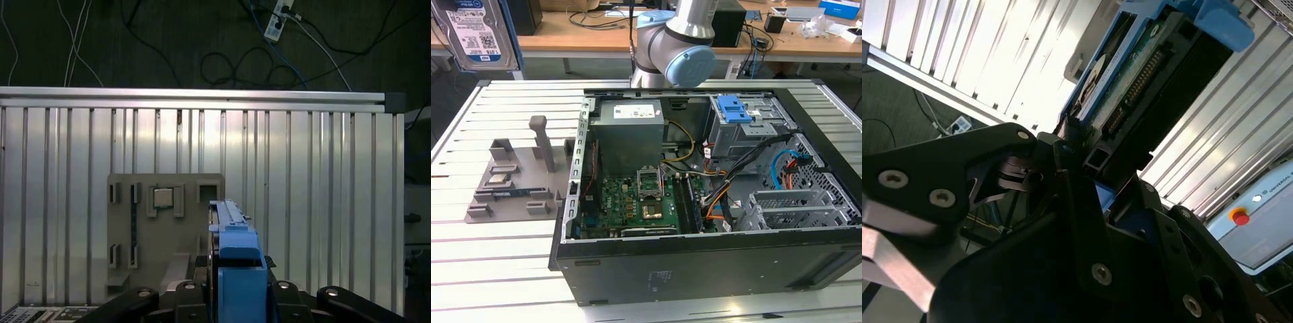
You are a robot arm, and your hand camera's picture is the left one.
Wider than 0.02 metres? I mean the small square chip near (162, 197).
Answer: yes
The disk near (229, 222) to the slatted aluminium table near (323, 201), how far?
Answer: Around 0.387 metres, point to point.
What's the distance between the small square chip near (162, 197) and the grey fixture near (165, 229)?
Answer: The distance is about 0.058 metres.
